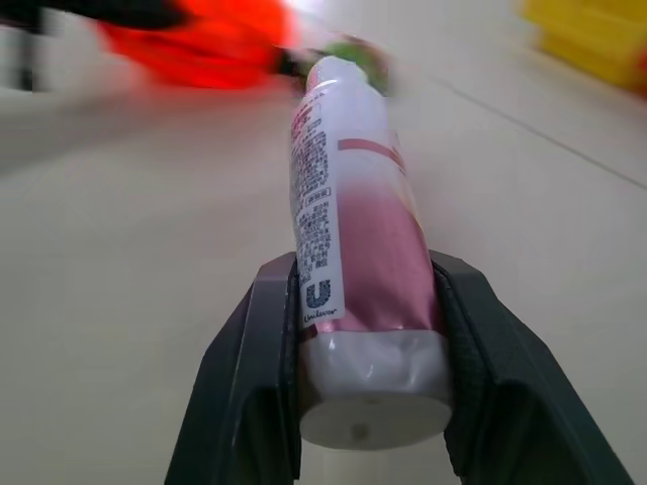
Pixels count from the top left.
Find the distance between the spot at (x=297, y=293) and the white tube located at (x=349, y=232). 1.5 cm.
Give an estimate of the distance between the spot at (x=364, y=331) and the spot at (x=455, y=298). 1.8 cm.
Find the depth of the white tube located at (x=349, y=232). 7.3 cm.
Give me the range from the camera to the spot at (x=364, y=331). 6.4 cm.
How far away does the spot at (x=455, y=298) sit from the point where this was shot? 6.9 cm.
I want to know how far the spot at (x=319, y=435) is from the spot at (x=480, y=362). 3.1 cm.
